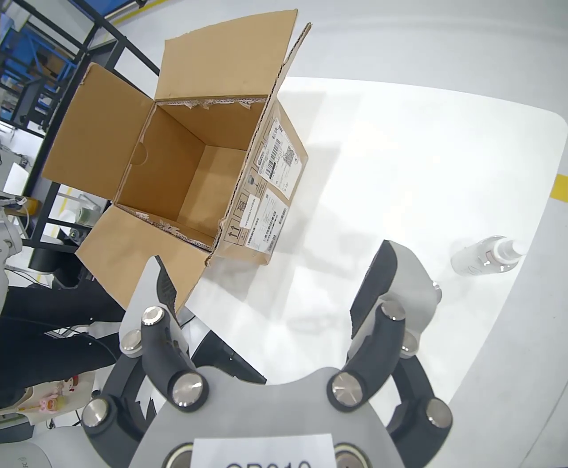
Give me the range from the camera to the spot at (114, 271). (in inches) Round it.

13 inches

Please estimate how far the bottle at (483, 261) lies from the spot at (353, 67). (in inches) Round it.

53 inches

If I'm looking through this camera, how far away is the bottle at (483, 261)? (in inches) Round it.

9 inches

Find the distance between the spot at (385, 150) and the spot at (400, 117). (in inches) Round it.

3 inches

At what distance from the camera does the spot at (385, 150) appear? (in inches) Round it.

15 inches

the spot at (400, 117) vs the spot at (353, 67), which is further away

the spot at (353, 67)

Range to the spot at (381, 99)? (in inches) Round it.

15 inches

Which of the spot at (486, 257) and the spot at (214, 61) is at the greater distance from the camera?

the spot at (214, 61)

